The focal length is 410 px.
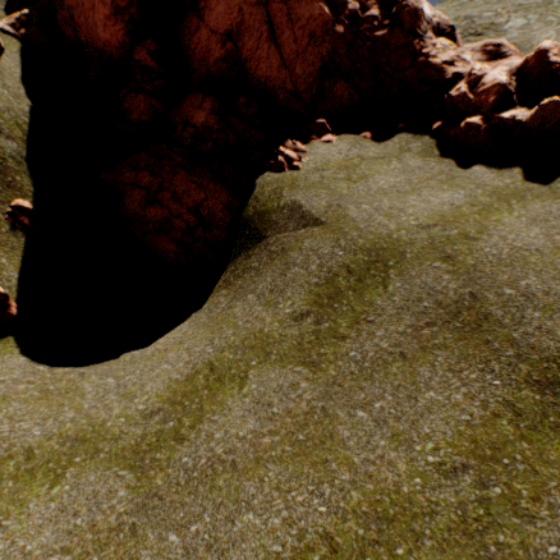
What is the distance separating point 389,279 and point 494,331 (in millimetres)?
1798

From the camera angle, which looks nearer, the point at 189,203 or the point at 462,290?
the point at 462,290

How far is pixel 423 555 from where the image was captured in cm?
447

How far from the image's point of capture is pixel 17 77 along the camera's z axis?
422 inches

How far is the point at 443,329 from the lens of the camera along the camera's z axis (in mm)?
6526

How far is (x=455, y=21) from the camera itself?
34117mm

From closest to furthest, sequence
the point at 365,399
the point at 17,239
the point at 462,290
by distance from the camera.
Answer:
the point at 365,399
the point at 462,290
the point at 17,239

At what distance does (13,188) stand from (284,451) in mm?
8385

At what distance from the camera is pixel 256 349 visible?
6820mm

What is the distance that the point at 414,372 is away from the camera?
6.11 metres

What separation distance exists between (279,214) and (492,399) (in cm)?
546

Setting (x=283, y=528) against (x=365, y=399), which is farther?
(x=365, y=399)

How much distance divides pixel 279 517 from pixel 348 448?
1.30m

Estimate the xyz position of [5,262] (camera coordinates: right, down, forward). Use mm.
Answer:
(-5696, -339, 8144)

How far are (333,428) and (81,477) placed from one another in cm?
364

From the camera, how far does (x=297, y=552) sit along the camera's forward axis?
450 centimetres

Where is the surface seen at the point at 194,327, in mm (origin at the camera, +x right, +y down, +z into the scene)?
(-1726, 992, 8066)

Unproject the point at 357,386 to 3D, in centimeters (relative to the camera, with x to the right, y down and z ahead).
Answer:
(114, 163, 611)

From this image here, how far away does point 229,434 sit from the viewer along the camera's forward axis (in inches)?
225

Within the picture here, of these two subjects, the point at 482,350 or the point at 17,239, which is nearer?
the point at 482,350

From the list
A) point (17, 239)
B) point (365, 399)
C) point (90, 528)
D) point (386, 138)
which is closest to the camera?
point (90, 528)

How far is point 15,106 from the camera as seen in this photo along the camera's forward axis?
10034 mm

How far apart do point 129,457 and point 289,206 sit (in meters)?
5.90
